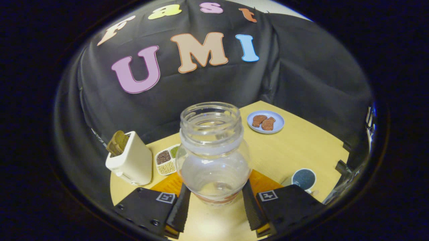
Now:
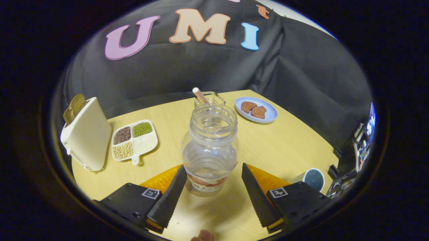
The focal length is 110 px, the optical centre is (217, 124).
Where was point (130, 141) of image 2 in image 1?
[171, 161]
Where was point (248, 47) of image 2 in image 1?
[249, 59]
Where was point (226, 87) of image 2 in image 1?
[239, 103]
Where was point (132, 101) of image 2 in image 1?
[161, 126]
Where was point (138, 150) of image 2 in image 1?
[178, 166]
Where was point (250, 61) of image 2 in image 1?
[254, 72]
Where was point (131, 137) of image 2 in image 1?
[171, 158]
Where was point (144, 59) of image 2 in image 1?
[162, 90]
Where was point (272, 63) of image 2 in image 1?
[276, 68]
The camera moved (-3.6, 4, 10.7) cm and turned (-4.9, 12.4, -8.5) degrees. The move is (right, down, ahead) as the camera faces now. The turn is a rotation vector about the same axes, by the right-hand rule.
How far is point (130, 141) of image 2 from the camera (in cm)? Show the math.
Same point in image 1: (171, 161)
Lens distortion: too large to triangulate
Depth ≈ 24.2 cm
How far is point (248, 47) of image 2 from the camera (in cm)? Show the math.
Same point in image 1: (249, 59)
Lens distortion: too large to triangulate
Depth ≈ 56.2 cm
